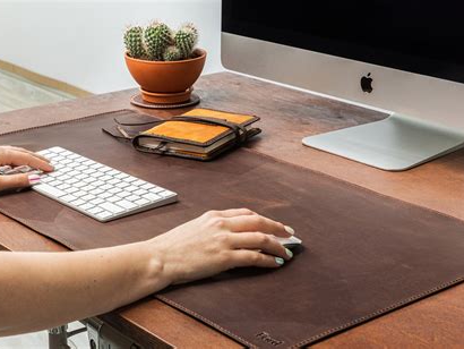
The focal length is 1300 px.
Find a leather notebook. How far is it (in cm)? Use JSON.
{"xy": [195, 134], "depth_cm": 195.0}
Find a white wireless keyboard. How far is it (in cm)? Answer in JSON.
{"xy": [97, 187], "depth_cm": 179.1}
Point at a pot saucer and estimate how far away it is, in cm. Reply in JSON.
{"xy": [163, 105], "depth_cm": 218.7}
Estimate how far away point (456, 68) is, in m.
1.841
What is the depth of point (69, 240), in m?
1.644
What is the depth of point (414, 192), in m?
1.815
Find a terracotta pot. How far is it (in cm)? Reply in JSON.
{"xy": [166, 73], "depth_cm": 216.0}
